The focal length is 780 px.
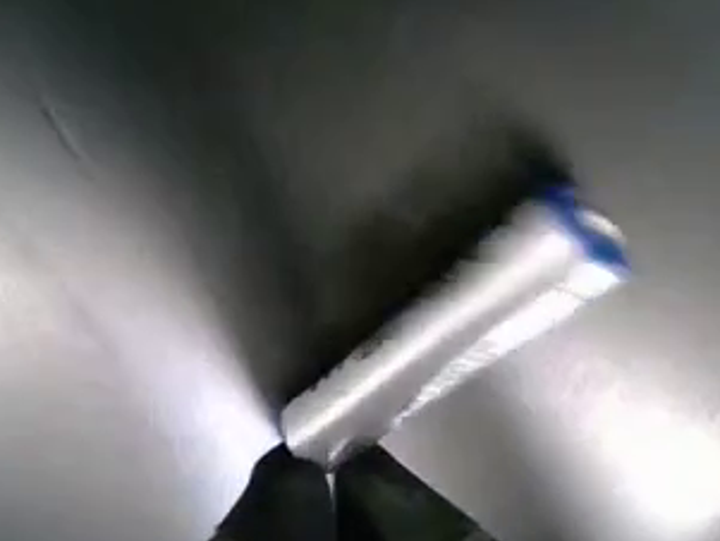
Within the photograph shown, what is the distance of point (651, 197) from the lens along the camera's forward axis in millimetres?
89

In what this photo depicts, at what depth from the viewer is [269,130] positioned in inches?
2.83

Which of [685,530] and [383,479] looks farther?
[685,530]

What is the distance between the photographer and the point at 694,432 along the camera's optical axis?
0.12 m

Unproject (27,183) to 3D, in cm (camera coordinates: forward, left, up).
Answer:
(6.8, 3.0, 0.8)

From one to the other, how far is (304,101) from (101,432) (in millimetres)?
49

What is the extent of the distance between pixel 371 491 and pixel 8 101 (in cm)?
5.3

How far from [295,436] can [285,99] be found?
44 mm

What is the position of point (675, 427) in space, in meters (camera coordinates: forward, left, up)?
(0.121, -0.046, -0.023)

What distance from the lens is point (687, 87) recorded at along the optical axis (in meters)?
0.08

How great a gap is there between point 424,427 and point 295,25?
59 mm

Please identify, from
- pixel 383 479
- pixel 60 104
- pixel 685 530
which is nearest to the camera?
pixel 60 104

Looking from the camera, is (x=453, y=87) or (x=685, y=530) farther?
(x=685, y=530)

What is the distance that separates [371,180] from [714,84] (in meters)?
0.03

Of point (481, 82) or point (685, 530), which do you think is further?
point (685, 530)

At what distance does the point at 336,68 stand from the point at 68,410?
0.164 feet

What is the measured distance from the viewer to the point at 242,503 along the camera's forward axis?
7.9cm

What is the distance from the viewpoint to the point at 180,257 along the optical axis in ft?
0.26

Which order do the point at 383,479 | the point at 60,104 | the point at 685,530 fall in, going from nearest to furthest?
the point at 60,104 < the point at 383,479 < the point at 685,530

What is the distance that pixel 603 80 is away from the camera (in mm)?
78

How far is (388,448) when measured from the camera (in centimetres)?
10.7

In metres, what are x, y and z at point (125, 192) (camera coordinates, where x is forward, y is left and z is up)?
(0.071, 0.022, 0.007)

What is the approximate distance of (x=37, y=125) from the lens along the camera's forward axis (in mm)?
65
